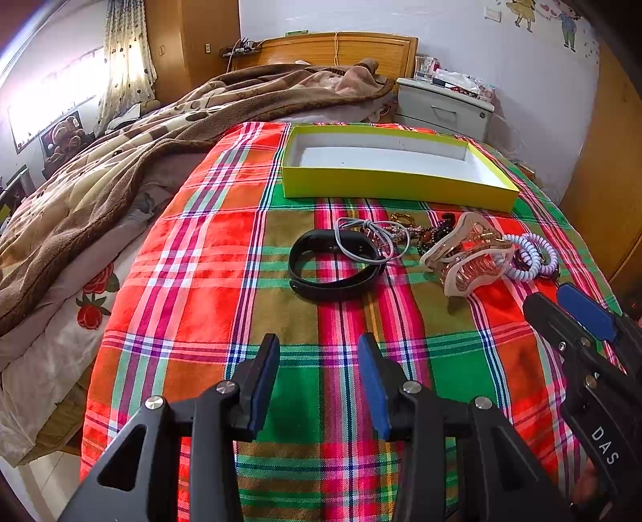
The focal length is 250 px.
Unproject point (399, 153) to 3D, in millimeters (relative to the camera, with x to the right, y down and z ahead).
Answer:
(118, -175, 308)

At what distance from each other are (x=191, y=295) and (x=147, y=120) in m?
1.21

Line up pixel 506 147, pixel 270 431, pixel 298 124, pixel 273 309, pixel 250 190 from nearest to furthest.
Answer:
pixel 270 431 < pixel 273 309 < pixel 250 190 < pixel 298 124 < pixel 506 147

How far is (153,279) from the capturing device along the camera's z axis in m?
0.17

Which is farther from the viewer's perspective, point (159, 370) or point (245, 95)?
point (245, 95)

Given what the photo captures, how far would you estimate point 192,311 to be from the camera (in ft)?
0.49

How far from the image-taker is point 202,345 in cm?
13.5

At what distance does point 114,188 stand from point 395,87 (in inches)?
40.06

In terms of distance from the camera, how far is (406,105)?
770 mm

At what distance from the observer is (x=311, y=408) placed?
4.46 inches

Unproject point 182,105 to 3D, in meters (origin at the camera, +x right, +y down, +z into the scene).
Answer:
(-0.594, -0.753, 0.774)

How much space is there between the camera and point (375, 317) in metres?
0.15

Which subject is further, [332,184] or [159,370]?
[332,184]

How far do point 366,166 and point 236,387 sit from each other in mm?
279

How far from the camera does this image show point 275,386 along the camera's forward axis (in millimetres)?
121

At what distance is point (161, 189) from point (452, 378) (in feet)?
1.73

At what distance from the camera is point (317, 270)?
0.17m

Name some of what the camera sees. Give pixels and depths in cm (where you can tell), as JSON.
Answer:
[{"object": "empty yellow box", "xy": [393, 187], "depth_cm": 22.1}, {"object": "black band", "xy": [332, 277]}, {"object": "brown blanket", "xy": [120, 161], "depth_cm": 45.2}]
